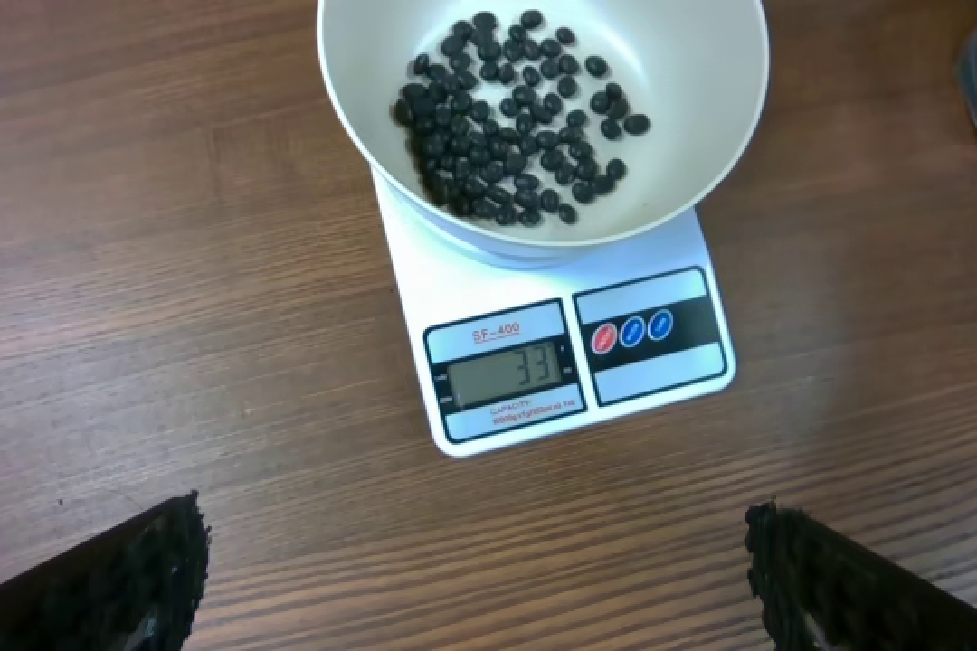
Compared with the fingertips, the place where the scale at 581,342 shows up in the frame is higher.
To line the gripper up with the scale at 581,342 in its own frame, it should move 4.3 cm right and 5.8 cm down.
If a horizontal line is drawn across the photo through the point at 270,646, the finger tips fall above it.
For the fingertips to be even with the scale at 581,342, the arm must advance 17.7 cm.
